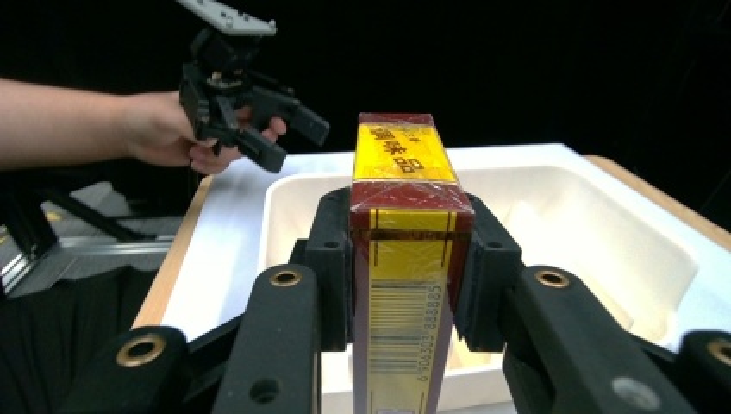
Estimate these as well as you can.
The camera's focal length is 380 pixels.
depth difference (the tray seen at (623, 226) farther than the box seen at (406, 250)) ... 16.1 centimeters
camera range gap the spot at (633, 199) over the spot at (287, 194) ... 17.9 centimeters
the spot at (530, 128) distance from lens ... 114.8 centimeters
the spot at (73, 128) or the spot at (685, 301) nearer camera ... The spot at (685, 301)
